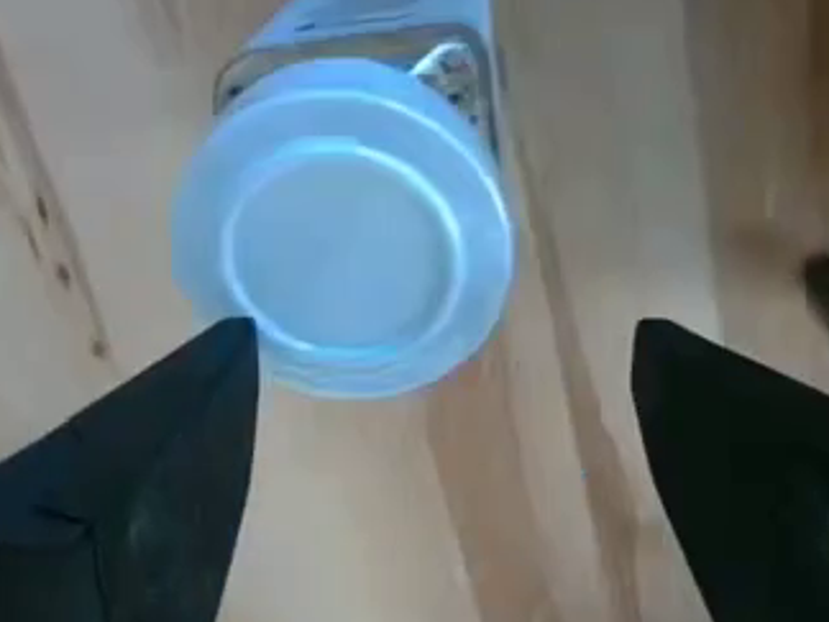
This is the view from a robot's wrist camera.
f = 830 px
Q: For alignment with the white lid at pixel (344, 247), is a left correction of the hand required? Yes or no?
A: Yes
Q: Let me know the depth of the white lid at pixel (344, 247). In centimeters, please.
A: The depth of the white lid at pixel (344, 247) is 10.3 cm.
